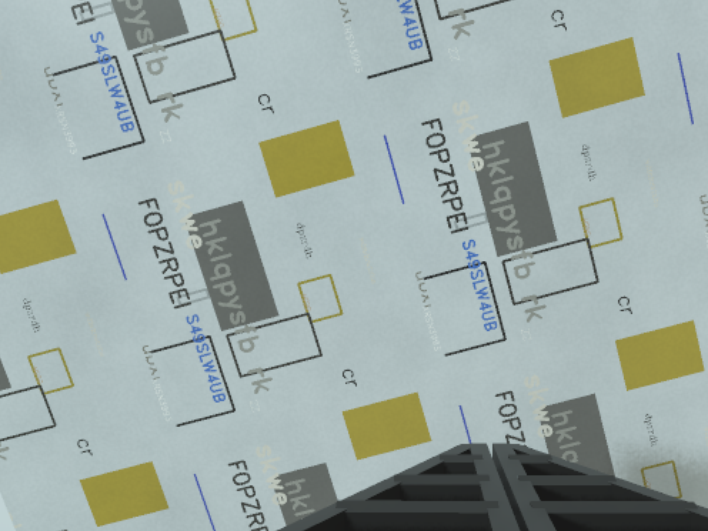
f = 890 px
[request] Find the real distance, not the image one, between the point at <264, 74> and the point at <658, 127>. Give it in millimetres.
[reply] 87 millimetres.
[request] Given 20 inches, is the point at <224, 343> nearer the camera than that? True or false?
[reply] True.
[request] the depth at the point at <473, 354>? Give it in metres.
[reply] 0.207 metres.
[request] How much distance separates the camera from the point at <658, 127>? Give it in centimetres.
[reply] 19.3 centimetres.
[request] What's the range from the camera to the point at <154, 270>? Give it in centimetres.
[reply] 20.6 centimetres.
